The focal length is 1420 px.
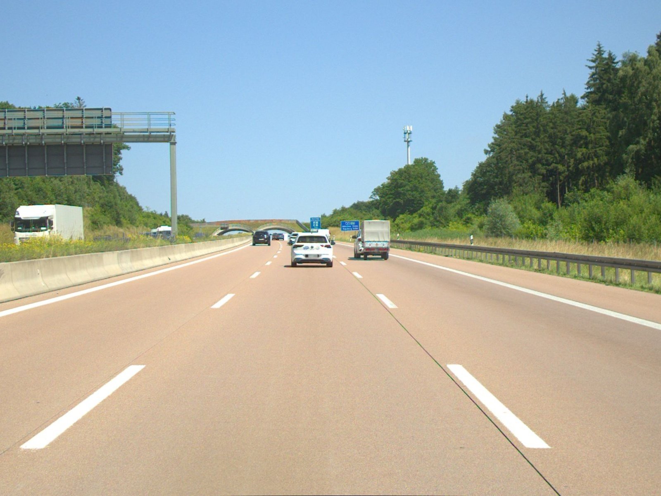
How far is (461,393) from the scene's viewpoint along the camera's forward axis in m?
13.2

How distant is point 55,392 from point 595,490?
21.0 ft

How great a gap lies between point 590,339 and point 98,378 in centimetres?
800

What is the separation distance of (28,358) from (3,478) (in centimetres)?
813

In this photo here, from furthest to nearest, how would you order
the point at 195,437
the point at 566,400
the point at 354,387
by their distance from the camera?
the point at 354,387 > the point at 566,400 > the point at 195,437

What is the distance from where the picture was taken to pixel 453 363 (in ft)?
52.8

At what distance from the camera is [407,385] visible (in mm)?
13805

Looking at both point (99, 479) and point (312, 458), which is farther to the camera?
point (312, 458)

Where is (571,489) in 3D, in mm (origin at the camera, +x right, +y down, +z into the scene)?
(1432, 1421, 8391)

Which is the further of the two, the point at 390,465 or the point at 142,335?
the point at 142,335

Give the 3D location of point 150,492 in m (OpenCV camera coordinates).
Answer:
(-1.05, 1.41, 8.24)

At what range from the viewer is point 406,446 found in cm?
1001

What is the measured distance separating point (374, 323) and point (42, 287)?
12.5 metres

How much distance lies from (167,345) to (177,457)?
9004mm

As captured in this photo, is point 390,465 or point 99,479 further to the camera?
point 390,465

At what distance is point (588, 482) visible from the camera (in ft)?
28.1

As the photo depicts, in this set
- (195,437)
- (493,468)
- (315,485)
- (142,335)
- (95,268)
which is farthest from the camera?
(95,268)

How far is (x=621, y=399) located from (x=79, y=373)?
5727 mm

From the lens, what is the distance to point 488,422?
11264 millimetres

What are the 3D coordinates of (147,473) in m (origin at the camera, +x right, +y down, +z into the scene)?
(-1.14, 1.40, 8.86)

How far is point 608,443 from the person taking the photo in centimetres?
1017

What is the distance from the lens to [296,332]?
20.6 meters

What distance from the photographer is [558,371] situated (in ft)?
50.2
